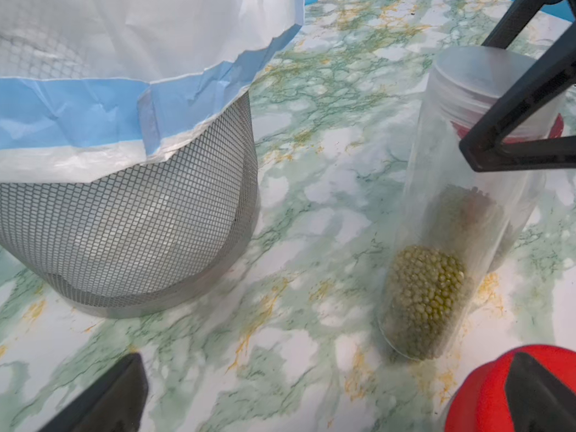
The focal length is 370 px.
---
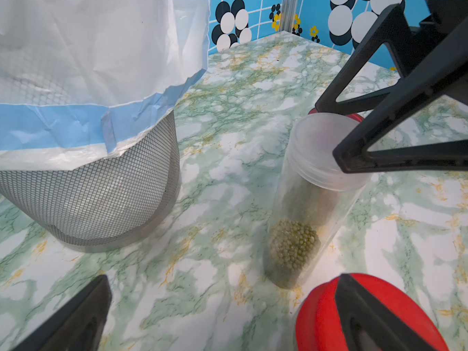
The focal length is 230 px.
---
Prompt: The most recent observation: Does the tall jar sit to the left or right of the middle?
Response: right

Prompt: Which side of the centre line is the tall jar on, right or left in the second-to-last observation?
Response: right

